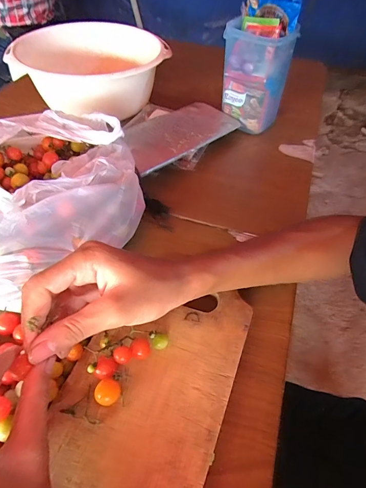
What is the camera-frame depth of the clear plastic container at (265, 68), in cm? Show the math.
Opposite edges: (298, 24), (241, 130)
Real span parallel to the image plane ≈ 19.9 cm
Span in pixels = √((298 - 241)² + (130 - 24)²) = 120 px
Focal length ≈ 320 px
Distance = focal length · real span / span in pixels = 320 · 19.9 / 120 = 53.1 cm
